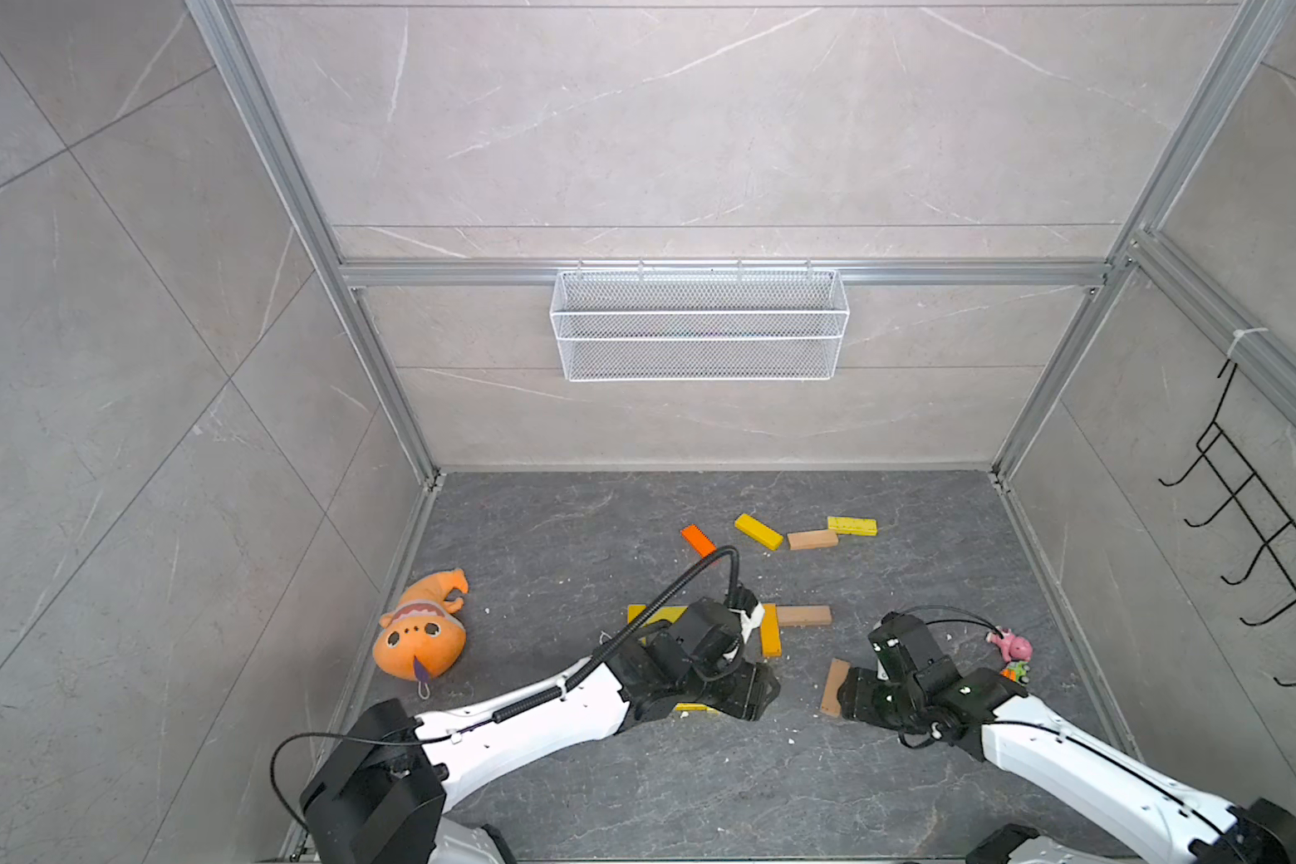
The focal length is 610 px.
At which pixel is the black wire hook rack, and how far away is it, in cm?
(1281, 538), 69.9 cm
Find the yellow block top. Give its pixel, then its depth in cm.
(759, 532), 112.0 cm
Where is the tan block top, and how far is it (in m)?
(802, 540), 1.113 m
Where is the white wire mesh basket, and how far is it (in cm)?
(762, 336), 95.2 cm
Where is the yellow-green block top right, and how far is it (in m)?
(840, 524), 1.128 m
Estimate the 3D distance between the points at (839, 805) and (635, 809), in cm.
27.9
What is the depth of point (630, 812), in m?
0.823
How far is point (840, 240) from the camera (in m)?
0.910
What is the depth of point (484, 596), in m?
1.045
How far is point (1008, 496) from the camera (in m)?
1.261
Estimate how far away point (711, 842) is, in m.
0.801
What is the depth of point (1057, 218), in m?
0.892
